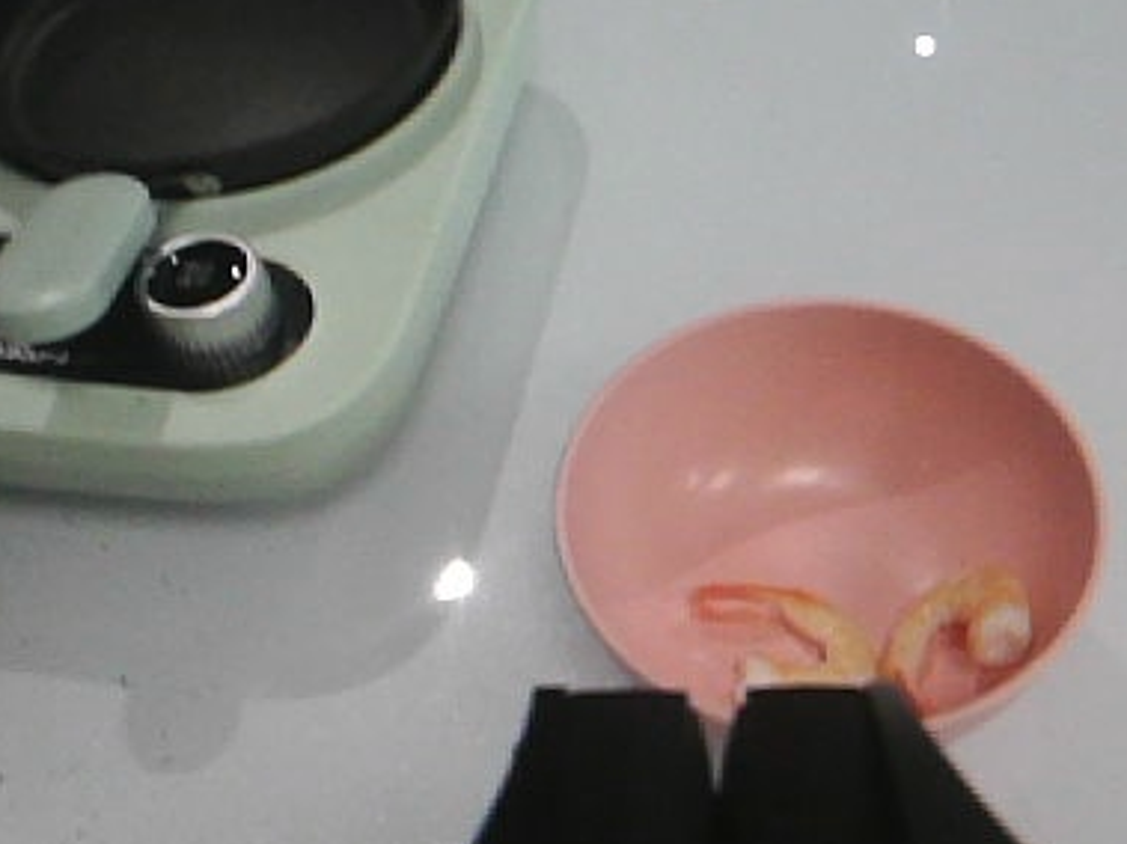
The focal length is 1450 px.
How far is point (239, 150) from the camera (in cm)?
41.4
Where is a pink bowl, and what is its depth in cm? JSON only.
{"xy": [854, 453], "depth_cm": 40.9}
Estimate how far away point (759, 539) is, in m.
0.403
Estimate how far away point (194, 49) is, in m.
0.475
